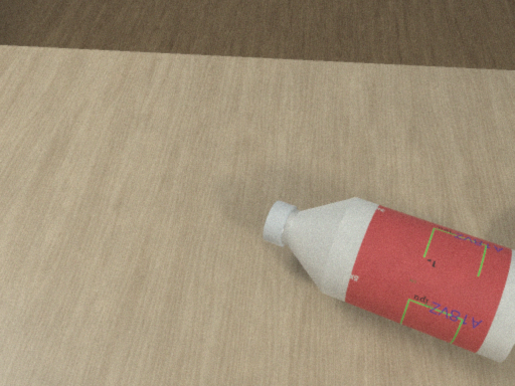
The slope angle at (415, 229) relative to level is 11 deg.
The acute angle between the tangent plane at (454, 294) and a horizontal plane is 44 deg.
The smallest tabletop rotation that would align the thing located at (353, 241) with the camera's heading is 64 deg.
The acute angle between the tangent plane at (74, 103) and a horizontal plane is 0 deg.
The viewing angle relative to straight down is 42 deg.
